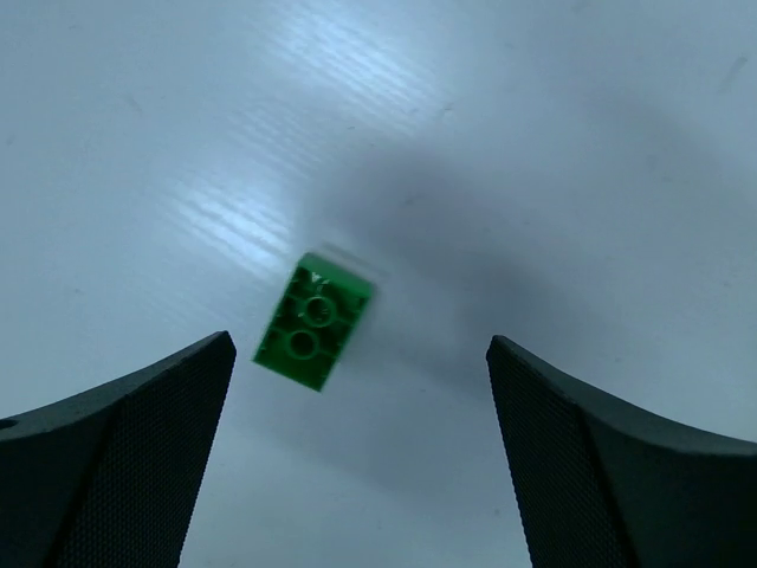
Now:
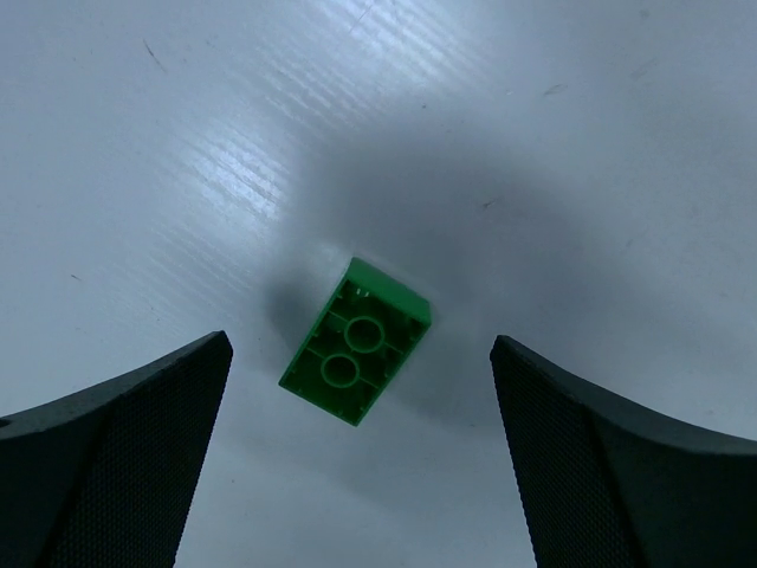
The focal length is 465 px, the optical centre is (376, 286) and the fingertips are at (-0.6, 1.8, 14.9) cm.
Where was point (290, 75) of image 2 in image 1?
[244, 112]
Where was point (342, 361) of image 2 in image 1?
[303, 336]
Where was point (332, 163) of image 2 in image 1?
[283, 177]
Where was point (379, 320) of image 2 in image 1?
[331, 298]
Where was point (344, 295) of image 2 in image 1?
[300, 279]
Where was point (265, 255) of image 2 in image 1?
[234, 257]
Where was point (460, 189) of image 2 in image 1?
[387, 190]
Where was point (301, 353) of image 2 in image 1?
[269, 332]
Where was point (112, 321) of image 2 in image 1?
[110, 326]
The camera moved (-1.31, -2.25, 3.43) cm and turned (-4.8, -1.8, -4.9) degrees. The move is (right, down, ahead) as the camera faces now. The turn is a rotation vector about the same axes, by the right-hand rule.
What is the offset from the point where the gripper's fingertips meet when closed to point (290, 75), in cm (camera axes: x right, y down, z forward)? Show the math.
Match in image 1: (244, 112)
Lens distortion: small
Without the rotation = (244, 112) rotated by (4.8, 1.8, 4.9) degrees = (273, 57)
Disparity in y = 57 - 75 = -18 px
Pixels from centre = 57 - 286 = -229 px
Depth = (focal length × move down - pixels from centre × move ahead) / disparity = (465 × (-2.25) - (-229) × 3.43) / (-18) = (-1046.25 - (-785.47)) / (-18) = -260.78 / (-18) = 14.5 cm
Right of the camera ≈ -2.8 cm
Down from the camera ≈ -6.7 cm
From the fingertips = (right, down, depth) - fingertips = (-2.8, -6.7, 14.5) - (-0.6, 1.8, 14.9) = (-2.2, -8.5, -0.4) cm
Between the fingers? no
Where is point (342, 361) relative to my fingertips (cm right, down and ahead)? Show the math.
Match in image 1: (303, 336)
Lens distortion: small
Without the rotation = (303, 336) rotated by (4.8, 1.8, 4.9) degrees = (316, 291)
Disparity in y = 291 - 361 = -70 px
Pixels from centre = 291 - 286 = 5 px
Depth = (focal length × move down - pixels from centre × move ahead) / disparity = (465 × (-2.25) - 5 × 3.43) / (-70) = (-1046.25 - 17.15) / (-70) = -1063.4 / (-70) = 15.2 cm
Right of the camera = (x - centre x) × depth / focal length = (342 - 376) × 15.2 / 465 = -1.1 cm
Down from the camera = (y - centre y) × depth / focal length = (361 - 286) × 15.2 / 465 = 2.5 cm
From the fingertips = (right, down, depth) - fingertips = (-1.1, 2.5, 15.2) - (-0.6, 1.8, 14.9) = (-0.5, 0.7, 0.3) cm
Between the fingers? yes
